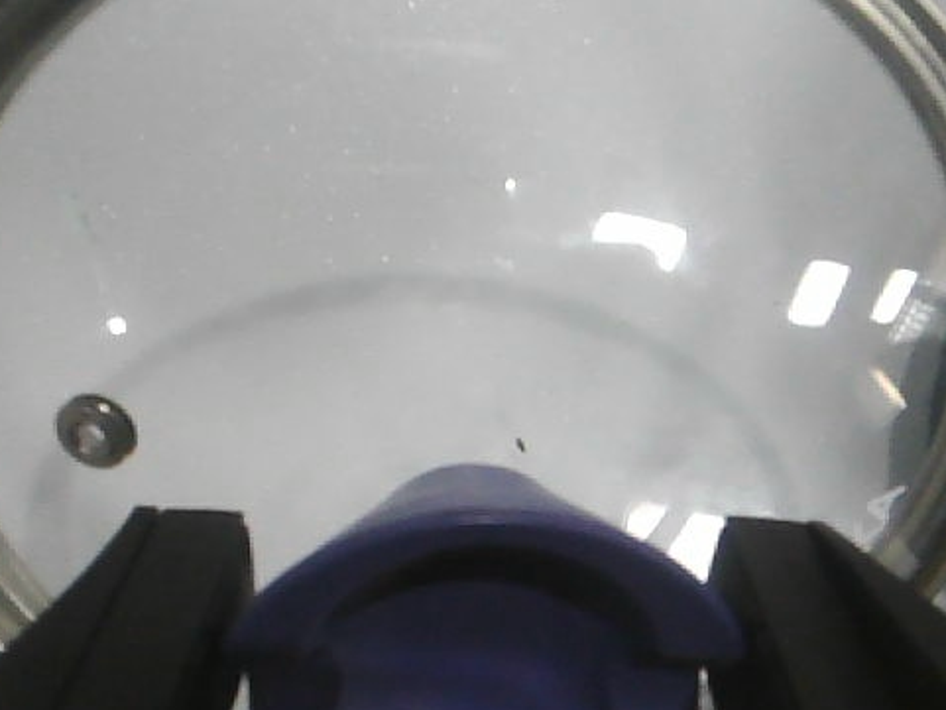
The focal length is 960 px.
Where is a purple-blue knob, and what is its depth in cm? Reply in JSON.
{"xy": [484, 673], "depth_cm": 9.9}
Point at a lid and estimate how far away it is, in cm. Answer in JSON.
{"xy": [437, 252], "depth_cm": 20.7}
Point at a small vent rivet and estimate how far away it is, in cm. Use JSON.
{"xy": [93, 429], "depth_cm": 20.6}
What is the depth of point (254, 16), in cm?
19.5
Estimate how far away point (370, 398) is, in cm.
21.0
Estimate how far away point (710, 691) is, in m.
0.105
